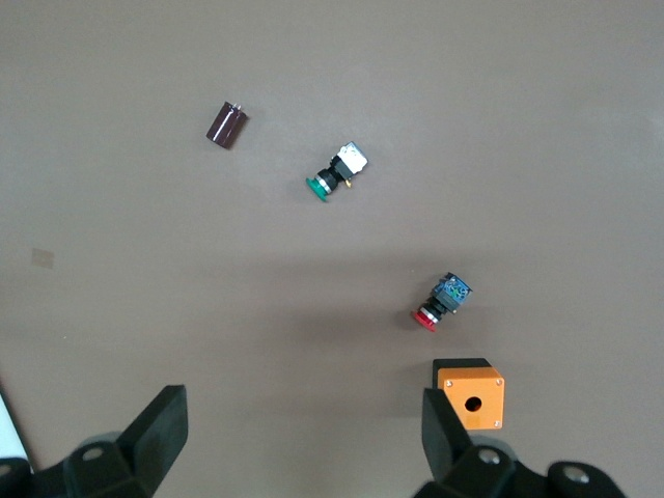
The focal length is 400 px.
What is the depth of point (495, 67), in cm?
51.0
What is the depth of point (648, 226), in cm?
53.9
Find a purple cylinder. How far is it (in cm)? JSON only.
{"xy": [229, 121], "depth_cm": 49.8}
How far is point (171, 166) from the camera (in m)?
0.532
